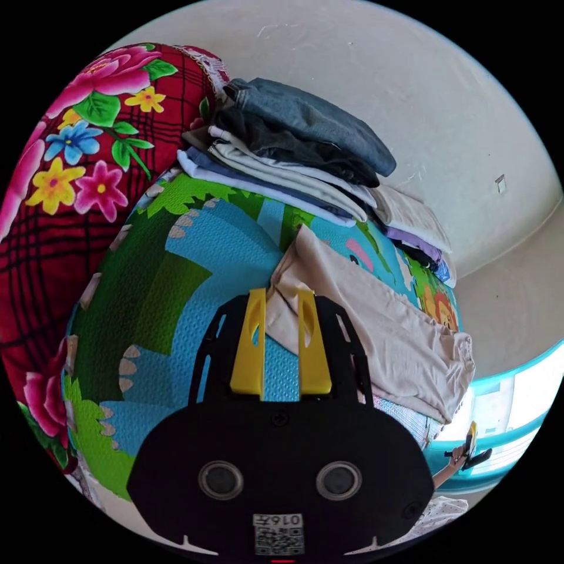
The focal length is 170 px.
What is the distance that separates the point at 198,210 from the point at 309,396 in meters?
0.309

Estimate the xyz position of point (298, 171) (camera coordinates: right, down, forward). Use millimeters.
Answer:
(27, -233, 283)

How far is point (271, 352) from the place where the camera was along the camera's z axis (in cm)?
21.8

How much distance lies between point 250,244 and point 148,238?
16.5cm

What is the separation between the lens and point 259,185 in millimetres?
318

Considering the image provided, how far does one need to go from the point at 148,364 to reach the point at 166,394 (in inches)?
1.57

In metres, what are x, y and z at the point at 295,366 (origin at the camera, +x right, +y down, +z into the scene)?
(0.015, 0.112, 0.223)

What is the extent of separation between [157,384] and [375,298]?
1.410 ft

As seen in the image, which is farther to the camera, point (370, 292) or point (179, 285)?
point (370, 292)

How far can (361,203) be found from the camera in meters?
0.351

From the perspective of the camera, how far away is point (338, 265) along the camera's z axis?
13.34 inches

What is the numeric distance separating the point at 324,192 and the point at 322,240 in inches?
4.18

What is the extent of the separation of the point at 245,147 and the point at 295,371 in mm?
380

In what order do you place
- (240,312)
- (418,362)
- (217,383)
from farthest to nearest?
(418,362) → (240,312) → (217,383)

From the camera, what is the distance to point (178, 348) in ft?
0.545

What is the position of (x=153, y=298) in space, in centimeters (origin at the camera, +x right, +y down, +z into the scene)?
(-16.5, 1.3, 17.1)

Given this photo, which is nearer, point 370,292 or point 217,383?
point 217,383

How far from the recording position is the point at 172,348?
0.532ft

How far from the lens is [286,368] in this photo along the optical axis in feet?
0.714

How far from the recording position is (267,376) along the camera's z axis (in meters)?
0.202

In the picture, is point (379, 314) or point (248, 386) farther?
point (379, 314)

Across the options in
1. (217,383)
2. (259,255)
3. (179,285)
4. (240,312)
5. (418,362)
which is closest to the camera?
(217,383)

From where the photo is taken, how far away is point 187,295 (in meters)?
0.195
